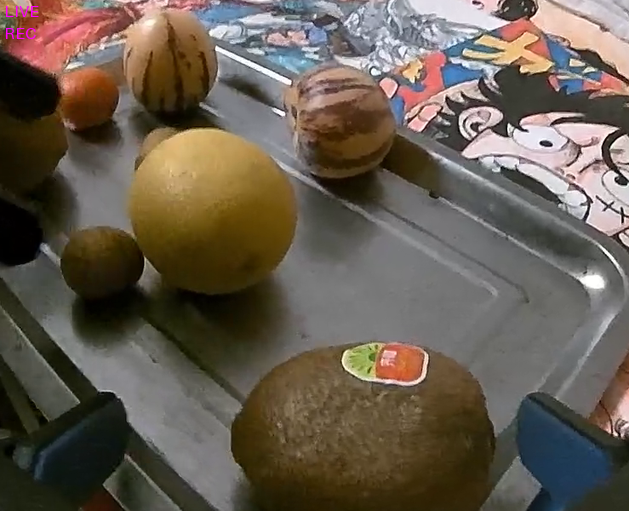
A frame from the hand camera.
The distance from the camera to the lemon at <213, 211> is 0.195 meters.
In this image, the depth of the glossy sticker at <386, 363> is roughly 0.149 meters.
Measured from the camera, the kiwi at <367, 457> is 0.136 meters away.
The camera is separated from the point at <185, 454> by 0.178 meters.
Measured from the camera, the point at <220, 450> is 0.180 meters away.
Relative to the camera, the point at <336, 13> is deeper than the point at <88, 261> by 0.214 meters.
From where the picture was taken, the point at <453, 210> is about 0.267 meters away.
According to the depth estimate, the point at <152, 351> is 0.207 meters from the camera.
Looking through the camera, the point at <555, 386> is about 0.196 meters away.
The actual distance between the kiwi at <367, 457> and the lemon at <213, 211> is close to 0.093 meters.
